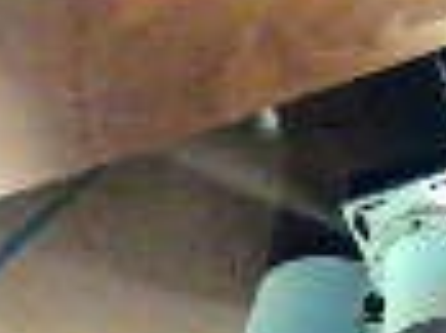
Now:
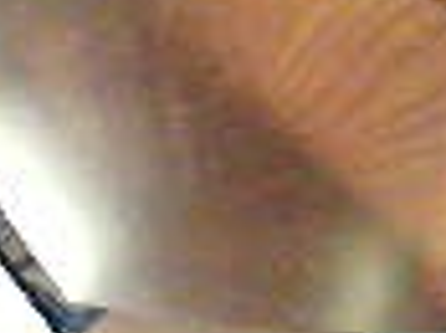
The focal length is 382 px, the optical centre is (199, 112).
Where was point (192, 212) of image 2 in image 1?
[87, 48]
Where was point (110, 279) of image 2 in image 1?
[21, 149]
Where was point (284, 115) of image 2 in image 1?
out of view
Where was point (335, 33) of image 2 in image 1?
out of view
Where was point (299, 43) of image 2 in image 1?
out of view
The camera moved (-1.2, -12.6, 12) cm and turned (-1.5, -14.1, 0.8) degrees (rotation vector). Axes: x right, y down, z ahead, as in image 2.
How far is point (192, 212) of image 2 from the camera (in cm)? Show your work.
In image 1: (87, 48)
Lens distortion: small
Corrected for the turn = (87, 48) rotated by (1.5, 14.1, -0.8) degrees = (183, 41)
Parallax in y = 41 - 212 = -171 px
Pixels from centre = 41 - 112 = -71 px
Depth = (focal length · move down - pixels from centre · move ahead) / parallax = (382 · (-12.6) - (-71) · 12) / (-171) = (-4813.2 - (-852)) / (-171) = -3961.2 / (-171) = 23.2 cm
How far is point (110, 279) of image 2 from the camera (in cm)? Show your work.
In image 1: (21, 149)
Lens distortion: too large to triangulate
Estimated depth ≈ 34.4 cm
